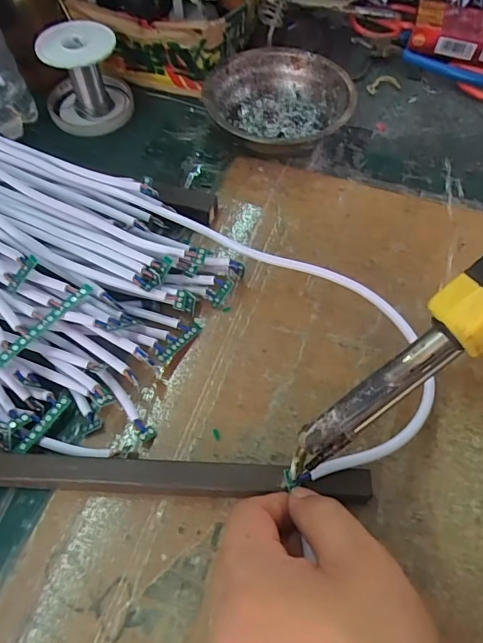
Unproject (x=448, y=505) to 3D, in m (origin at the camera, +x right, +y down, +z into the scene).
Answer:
(0.117, 0.104, 0.268)

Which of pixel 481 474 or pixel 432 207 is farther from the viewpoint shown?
pixel 432 207

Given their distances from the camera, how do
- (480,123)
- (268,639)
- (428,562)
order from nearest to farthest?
1. (268,639)
2. (428,562)
3. (480,123)

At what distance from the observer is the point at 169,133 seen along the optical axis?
0.434 metres

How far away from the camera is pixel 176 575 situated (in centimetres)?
25.0

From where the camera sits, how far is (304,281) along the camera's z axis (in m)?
0.341

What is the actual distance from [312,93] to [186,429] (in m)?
0.333

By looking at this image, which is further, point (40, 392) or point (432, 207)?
point (432, 207)

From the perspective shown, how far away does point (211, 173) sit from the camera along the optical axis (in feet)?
1.340

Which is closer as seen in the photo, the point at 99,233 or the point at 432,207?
the point at 99,233

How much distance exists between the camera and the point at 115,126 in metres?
0.437

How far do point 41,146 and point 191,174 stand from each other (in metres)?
0.143

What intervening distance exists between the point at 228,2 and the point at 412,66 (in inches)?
7.52

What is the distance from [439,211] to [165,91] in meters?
0.285

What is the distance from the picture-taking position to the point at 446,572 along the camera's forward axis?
0.820ft

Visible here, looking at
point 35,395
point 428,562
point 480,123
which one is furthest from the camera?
point 480,123

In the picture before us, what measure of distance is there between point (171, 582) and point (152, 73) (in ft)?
1.407

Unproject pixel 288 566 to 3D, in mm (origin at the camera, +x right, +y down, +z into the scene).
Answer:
(18, 96, 184)

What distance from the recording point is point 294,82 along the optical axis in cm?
44.3

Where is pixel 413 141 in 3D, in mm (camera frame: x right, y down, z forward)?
(155, -162, 427)

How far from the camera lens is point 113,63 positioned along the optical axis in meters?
0.453

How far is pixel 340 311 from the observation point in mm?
333

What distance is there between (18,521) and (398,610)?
0.205 m
